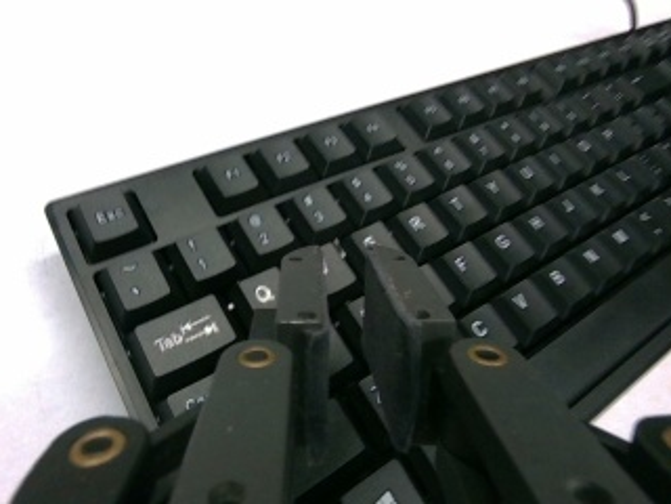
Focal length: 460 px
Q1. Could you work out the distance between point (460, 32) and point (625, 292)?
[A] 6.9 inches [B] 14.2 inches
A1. [A]

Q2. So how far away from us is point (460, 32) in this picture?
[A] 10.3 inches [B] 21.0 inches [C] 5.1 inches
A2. [A]

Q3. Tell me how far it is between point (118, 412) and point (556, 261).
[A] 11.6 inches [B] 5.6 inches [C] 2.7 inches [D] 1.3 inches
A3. [B]

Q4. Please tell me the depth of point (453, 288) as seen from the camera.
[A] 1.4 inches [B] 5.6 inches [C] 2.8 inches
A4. [B]

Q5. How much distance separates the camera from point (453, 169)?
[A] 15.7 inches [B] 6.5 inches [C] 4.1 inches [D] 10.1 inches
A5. [B]

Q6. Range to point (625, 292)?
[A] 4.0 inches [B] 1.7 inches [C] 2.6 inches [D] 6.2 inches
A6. [D]

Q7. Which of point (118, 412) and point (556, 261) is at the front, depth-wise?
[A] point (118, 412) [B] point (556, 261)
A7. [A]

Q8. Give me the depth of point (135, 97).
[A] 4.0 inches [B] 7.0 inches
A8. [B]

